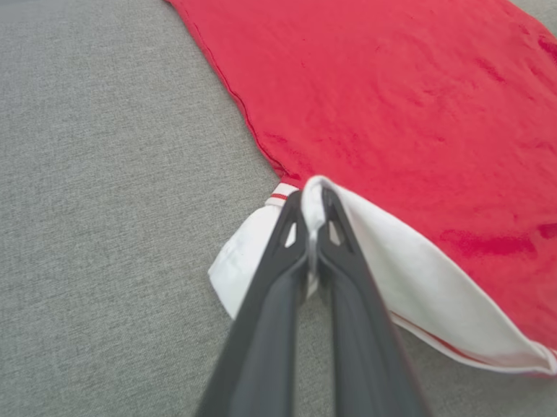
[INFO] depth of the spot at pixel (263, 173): 22.2 cm
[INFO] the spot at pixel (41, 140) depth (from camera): 22.6 cm
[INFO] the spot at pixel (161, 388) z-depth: 17.2 cm
